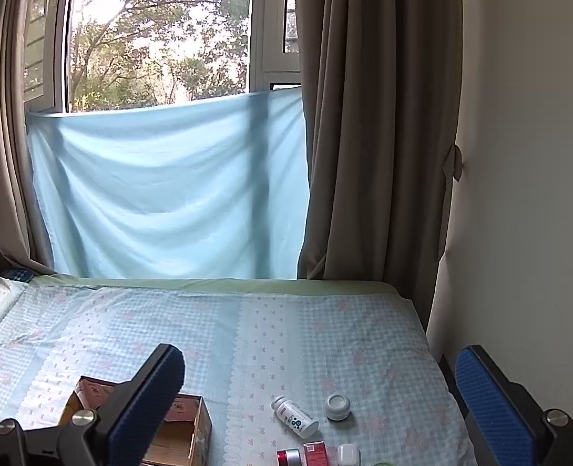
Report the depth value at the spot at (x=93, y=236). 51.1 inches
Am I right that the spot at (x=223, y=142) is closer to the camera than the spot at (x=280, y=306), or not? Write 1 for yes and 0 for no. 0
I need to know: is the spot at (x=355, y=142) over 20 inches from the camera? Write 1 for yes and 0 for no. 1
